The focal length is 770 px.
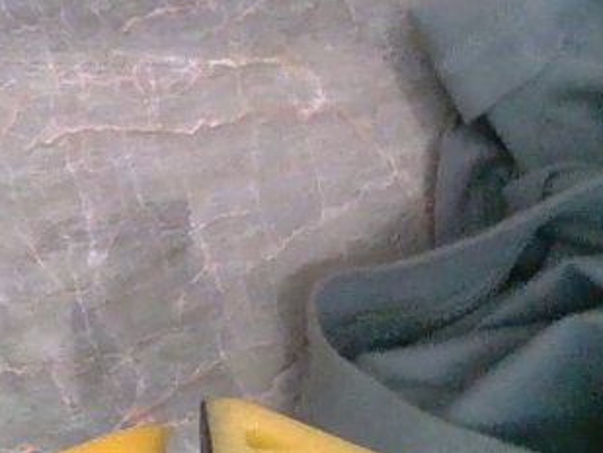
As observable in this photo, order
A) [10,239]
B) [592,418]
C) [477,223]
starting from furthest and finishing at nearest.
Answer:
[477,223]
[10,239]
[592,418]

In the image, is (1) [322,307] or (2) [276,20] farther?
(2) [276,20]

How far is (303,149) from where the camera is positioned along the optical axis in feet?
0.880

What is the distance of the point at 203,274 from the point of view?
0.261 meters

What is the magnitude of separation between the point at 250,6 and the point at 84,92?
6.6 centimetres

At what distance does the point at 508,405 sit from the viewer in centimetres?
22.5

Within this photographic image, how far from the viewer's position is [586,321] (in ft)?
0.712

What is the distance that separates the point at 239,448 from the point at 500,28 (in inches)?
7.90

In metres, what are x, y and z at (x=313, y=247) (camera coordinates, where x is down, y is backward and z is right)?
(0.007, -0.268, 0.003)

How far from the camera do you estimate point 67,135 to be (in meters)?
0.253

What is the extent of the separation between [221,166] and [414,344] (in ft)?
0.277

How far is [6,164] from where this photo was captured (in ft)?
0.815

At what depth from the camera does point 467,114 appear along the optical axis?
260 millimetres

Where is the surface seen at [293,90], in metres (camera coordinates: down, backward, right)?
(-0.047, -0.268, -0.003)

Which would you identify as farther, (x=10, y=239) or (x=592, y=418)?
(x=10, y=239)

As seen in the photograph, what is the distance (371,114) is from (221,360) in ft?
0.325

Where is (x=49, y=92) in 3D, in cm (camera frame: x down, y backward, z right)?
(-4.6, -25.2, -8.6)

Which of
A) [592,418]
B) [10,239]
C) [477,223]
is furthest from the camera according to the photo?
[477,223]

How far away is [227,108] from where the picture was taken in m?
0.263

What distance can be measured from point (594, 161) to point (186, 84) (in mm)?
135

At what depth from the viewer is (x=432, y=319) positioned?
0.243 m

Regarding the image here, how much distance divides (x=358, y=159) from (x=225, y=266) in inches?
2.33

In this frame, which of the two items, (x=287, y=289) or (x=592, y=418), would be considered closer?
(x=592, y=418)
